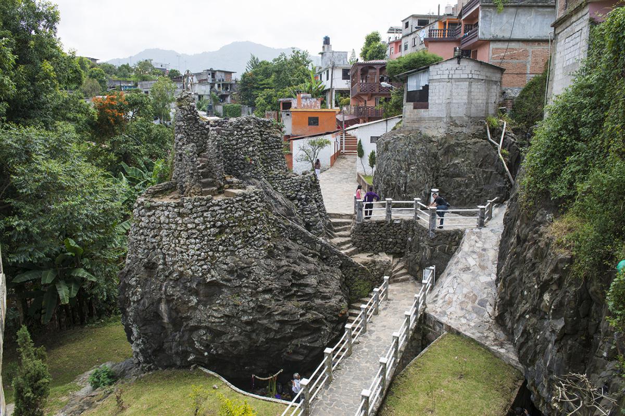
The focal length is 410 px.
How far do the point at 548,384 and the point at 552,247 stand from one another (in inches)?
108

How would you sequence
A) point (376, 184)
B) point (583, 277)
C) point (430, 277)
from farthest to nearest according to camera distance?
point (376, 184), point (430, 277), point (583, 277)

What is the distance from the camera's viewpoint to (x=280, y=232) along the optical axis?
13.1 meters

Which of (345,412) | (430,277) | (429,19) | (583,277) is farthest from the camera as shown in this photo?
(429,19)

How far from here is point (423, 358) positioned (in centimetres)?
1057

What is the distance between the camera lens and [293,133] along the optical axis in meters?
34.9

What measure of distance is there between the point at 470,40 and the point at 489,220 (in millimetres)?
12829

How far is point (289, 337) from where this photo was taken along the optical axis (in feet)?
39.9

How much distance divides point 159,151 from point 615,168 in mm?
24590

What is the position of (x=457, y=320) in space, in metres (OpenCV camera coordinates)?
(4.14, 3.20, 11.84)

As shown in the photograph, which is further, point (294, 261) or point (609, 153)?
point (294, 261)

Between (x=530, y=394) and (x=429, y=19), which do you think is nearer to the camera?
(x=530, y=394)

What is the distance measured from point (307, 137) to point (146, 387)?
74.5 ft

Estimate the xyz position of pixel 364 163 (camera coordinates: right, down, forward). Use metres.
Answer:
(3.60, -3.09, 28.78)

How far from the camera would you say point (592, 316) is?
7.48 m

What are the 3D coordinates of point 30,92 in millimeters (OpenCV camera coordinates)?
(-11761, -4820, 17328)

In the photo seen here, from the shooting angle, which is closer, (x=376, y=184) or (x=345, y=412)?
(x=345, y=412)

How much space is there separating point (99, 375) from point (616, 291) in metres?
13.3

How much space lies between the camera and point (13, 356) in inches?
596

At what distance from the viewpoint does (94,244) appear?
1639 cm

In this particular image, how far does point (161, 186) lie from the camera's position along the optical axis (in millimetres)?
13875

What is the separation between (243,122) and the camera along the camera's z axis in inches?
599

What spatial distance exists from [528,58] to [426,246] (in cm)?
1243
